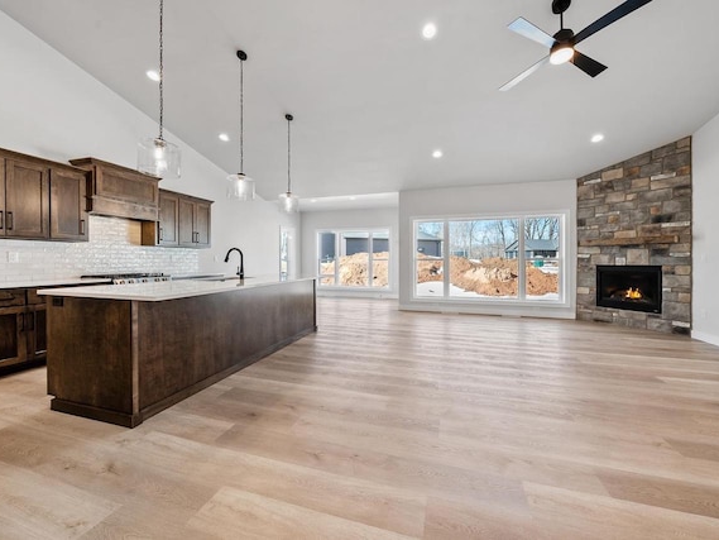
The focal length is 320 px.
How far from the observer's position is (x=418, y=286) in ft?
23.9

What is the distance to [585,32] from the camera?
8.10ft

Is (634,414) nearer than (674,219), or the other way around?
(634,414)

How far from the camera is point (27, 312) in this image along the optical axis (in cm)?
331

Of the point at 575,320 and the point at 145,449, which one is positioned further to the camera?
the point at 575,320

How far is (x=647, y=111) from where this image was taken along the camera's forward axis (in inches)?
161

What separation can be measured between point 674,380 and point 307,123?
5328 millimetres

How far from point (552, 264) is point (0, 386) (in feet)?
25.9

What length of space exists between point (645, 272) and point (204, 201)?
25.2 feet

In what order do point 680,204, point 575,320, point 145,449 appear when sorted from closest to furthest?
point 145,449 → point 680,204 → point 575,320

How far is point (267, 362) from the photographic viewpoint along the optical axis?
3526 millimetres

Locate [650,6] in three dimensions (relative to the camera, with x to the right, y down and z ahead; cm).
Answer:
(257, -232, 278)

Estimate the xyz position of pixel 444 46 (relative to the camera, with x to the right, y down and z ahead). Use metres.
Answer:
(0.90, -2.35, 3.37)

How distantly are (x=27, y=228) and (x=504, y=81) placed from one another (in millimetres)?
5614

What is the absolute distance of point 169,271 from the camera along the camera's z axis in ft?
18.7

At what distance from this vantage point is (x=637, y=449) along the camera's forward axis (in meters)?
1.83

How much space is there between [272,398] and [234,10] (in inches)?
145

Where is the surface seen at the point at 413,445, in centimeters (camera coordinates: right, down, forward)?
(33, 104, 191)

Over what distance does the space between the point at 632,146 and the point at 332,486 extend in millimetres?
6255

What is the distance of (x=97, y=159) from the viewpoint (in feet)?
13.6

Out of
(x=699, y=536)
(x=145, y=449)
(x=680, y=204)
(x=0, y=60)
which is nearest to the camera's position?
(x=699, y=536)

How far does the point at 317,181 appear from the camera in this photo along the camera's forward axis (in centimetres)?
678

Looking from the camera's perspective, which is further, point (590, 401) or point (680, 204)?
point (680, 204)
